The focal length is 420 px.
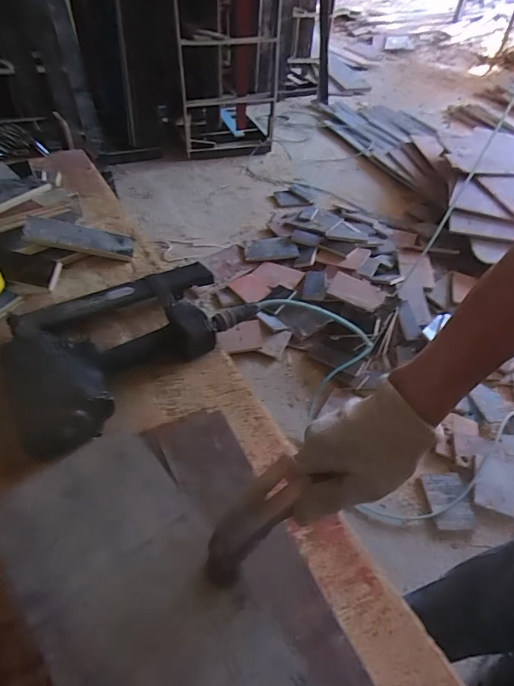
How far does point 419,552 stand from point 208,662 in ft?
2.947

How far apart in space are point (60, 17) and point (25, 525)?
1.810 m

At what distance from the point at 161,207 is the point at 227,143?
0.779 metres

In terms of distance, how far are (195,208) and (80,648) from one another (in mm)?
1974

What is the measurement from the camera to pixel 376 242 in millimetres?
1871

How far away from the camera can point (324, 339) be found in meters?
1.488

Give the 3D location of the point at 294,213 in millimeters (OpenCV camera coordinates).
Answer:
(184, -642, 2071)

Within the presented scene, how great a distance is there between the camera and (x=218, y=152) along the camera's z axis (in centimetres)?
243.9

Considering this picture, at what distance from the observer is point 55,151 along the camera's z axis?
999 mm

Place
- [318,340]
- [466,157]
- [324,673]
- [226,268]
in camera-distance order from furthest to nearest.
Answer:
1. [466,157]
2. [226,268]
3. [318,340]
4. [324,673]

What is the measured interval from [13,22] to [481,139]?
7.675 ft

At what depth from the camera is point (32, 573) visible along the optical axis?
1.137 feet

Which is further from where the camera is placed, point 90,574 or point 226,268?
point 226,268

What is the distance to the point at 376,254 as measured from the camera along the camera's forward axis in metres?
1.811

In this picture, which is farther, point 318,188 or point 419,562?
point 318,188

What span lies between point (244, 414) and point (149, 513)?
0.587ft

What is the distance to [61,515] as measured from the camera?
1.247 feet

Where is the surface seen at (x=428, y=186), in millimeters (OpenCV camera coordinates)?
(957, -877, 2342)

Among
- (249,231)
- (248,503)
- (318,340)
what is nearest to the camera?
(248,503)

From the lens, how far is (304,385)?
138.1 centimetres

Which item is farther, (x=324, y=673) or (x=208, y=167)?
(x=208, y=167)

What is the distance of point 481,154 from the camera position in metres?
2.222

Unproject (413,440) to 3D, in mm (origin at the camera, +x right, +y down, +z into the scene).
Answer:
(122, 75, 325)
